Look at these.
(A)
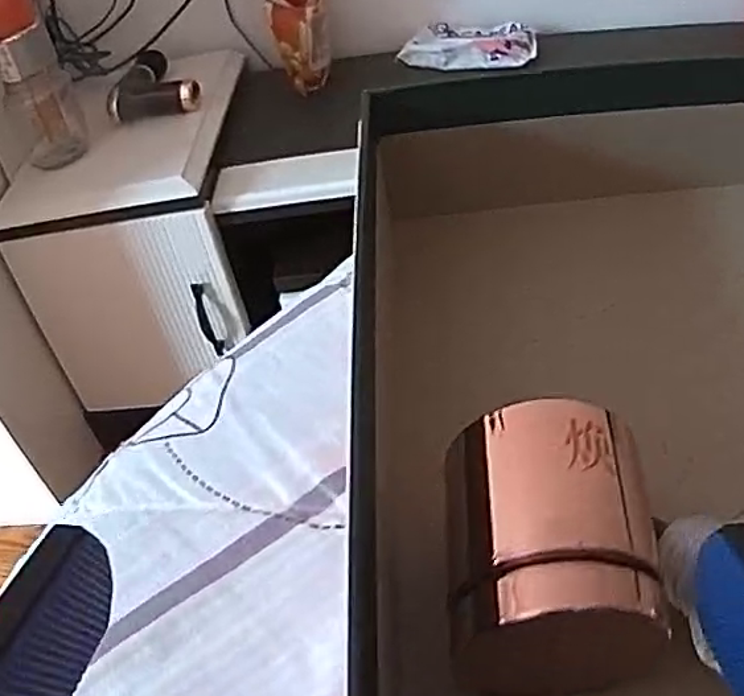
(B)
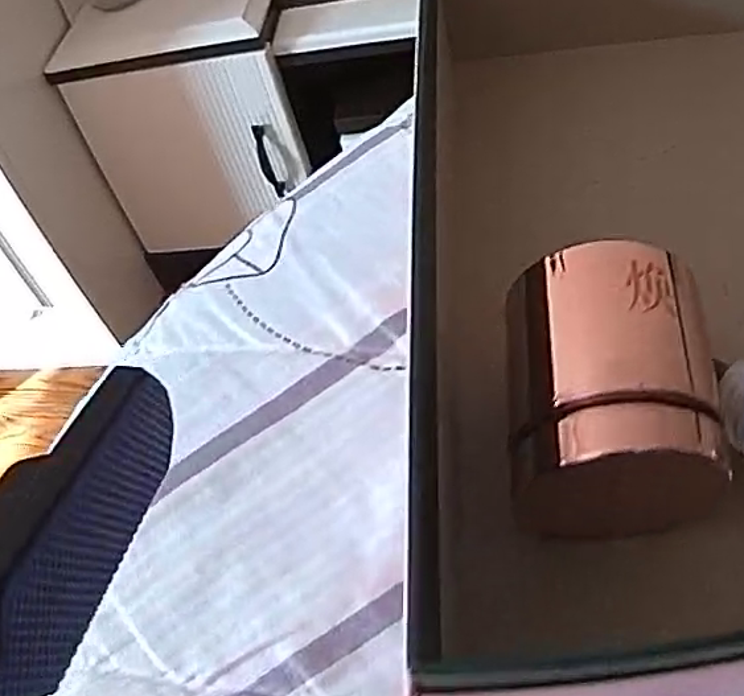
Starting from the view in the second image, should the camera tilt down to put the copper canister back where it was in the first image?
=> No.
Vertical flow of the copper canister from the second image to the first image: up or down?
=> Down.
